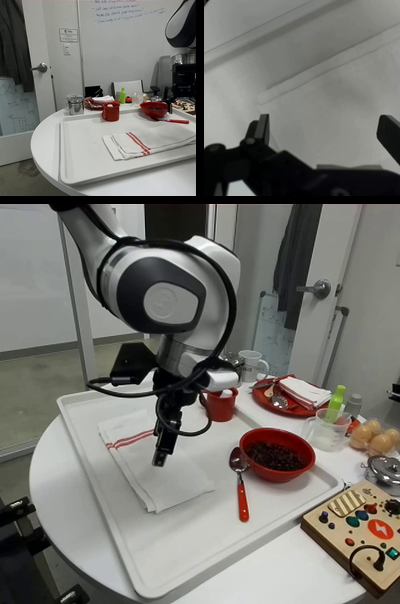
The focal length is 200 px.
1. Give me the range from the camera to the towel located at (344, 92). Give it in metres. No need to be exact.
0.26
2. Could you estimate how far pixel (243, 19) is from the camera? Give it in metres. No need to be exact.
0.24
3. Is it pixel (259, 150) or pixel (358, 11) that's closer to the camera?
pixel (259, 150)
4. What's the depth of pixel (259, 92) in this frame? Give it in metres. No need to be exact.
0.25
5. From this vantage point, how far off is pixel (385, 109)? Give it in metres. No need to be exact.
0.26
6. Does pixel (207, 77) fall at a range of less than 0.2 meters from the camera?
No.
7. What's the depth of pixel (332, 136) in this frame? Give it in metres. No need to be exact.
0.26
